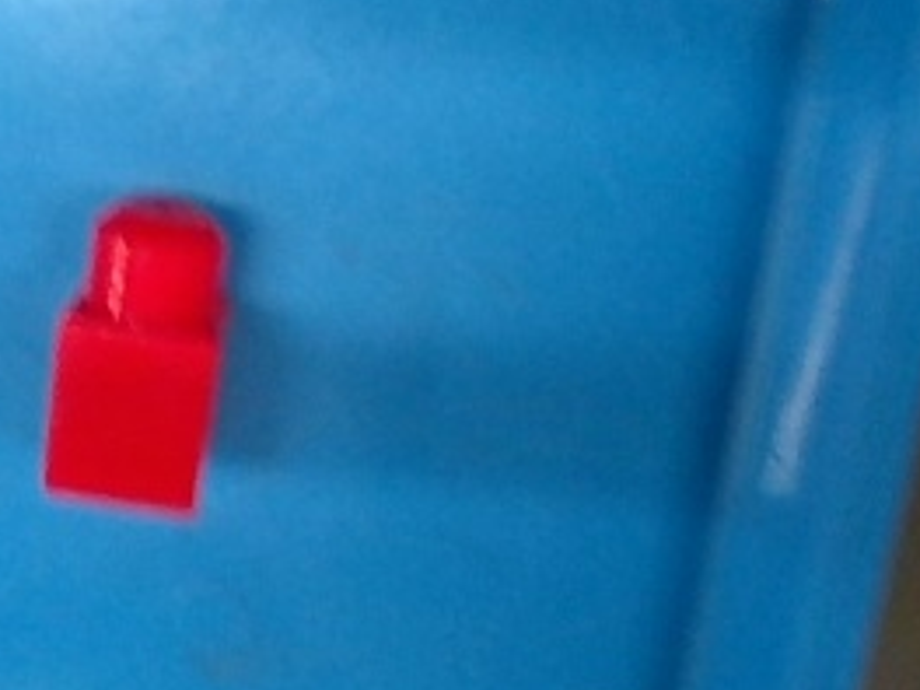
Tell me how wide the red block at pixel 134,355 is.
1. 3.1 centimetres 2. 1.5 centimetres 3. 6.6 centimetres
1
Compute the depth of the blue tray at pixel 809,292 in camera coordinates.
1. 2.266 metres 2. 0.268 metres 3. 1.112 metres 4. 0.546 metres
2
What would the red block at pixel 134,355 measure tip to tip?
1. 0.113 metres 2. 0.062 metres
2
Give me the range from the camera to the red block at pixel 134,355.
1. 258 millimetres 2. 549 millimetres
1
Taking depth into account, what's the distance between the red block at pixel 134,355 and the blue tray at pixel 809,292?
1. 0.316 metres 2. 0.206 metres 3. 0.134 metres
3
